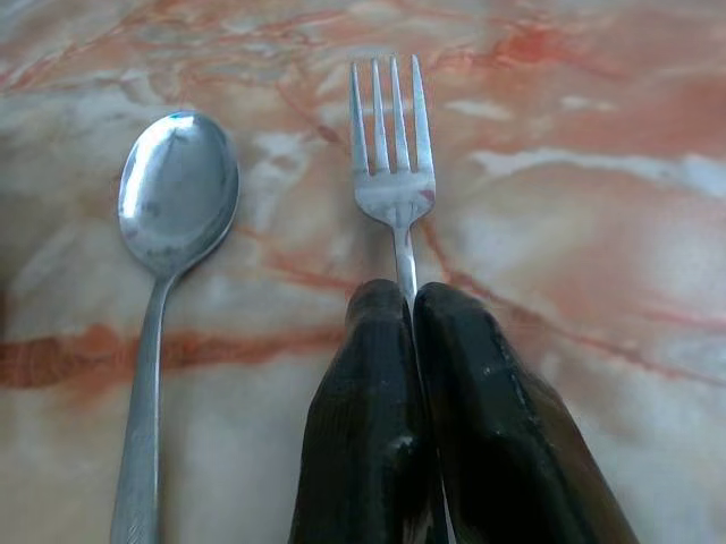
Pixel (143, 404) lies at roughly eleven centimetres from the camera.
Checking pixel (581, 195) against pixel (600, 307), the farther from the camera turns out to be pixel (581, 195).
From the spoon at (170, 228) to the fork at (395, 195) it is seven centimetres.
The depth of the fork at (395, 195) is fourteen centimetres.
